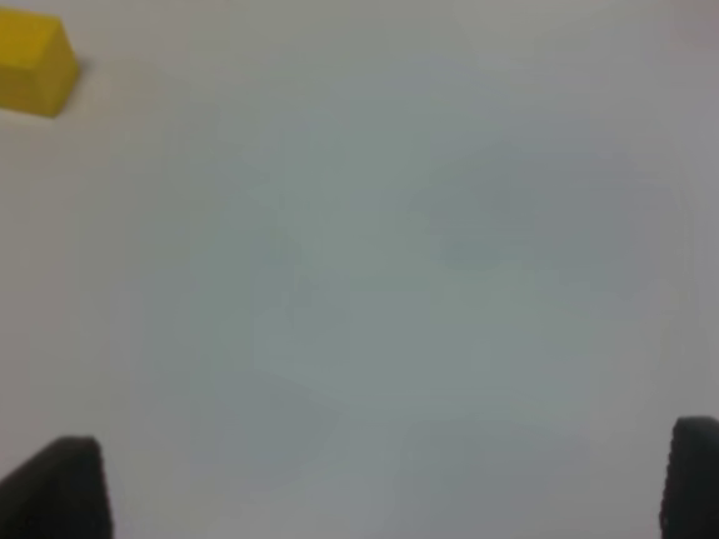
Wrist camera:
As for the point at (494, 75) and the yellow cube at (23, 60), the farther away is the point at (494, 75).
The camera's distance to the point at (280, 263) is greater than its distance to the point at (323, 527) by 7.0 centimetres.
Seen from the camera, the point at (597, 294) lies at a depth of 40.1 centimetres.
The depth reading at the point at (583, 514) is 33.9 centimetres.
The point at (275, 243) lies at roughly 40.5 centimetres from the camera.
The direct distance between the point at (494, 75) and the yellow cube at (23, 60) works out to 27.4 centimetres.
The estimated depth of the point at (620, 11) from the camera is 51.9 centimetres.
